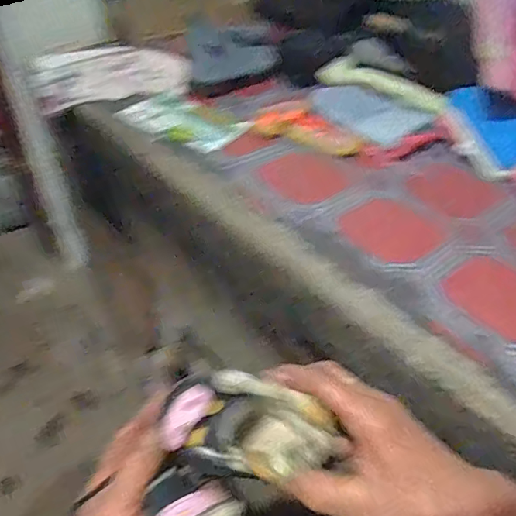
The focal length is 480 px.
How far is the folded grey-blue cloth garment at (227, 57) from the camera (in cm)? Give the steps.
Edge pixels: (189, 57), (280, 57)
Actual size ≈ 18.7 cm
Size in pixels = 280 - 189 = 91 px
Distance from the camera = focal length × actual size / size in pixels = 480 × 18.7 / 91 = 98.6 cm
